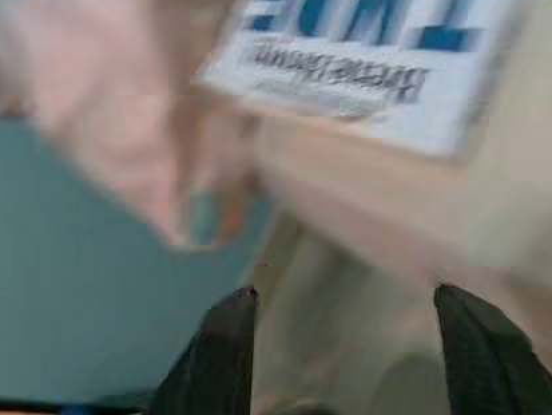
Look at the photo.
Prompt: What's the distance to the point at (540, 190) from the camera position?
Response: Estimated at 14.4 centimetres.

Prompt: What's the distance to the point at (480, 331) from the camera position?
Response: Estimated at 8.7 centimetres.

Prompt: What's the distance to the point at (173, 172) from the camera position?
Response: Estimated at 29.9 centimetres.

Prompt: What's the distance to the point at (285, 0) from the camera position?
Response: Estimated at 24.2 centimetres.

